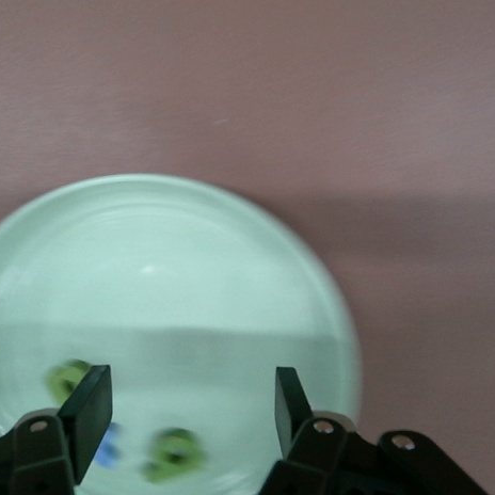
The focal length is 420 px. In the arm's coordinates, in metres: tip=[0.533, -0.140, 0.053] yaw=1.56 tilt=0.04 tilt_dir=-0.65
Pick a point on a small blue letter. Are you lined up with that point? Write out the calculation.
Small blue letter: pixel (109, 449)
Spot straight below the gripper: (200, 349)
Error right in the picture ~ -0.052 m
Error up in the picture ~ -0.058 m
Picture right, in the arm's axes = (cos(yaw), sin(yaw)) = (cos(1.56), sin(1.56)) = (0.011, 1.000)
Picture up, in the arm's axes = (-sin(yaw), cos(yaw)) = (-1.000, 0.011)
Move = error right * picture right + error up * picture up = -0.052 * (0.011, 1.000) + (-0.058) * (-1.000, 0.011) = (0.057, -0.053) m
Goal = tip + move = (0.533, -0.140) + (0.057, -0.053) = (0.590, -0.193) m
Length of the move = sqrt(0.057**2 + (-0.053)**2) = 0.078 m
Lined up (within 0.02 m)? 0.078 >= 0.02, so no
